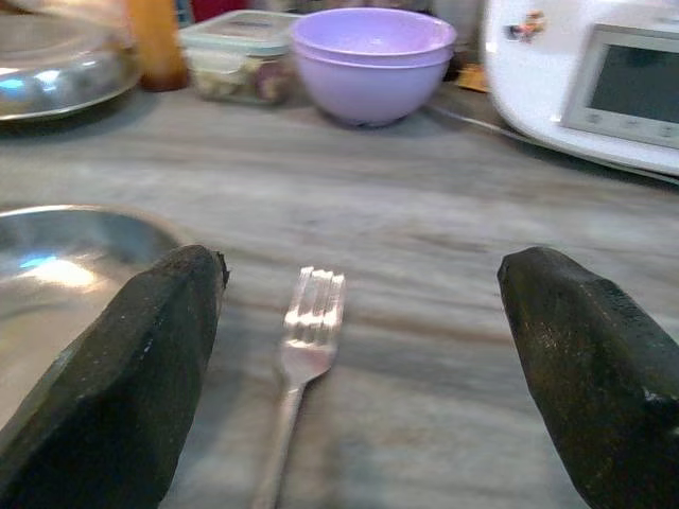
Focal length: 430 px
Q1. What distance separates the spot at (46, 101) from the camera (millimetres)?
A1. 337

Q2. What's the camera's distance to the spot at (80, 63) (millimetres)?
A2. 359

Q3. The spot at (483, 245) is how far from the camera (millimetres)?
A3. 259

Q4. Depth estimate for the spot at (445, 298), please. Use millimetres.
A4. 221

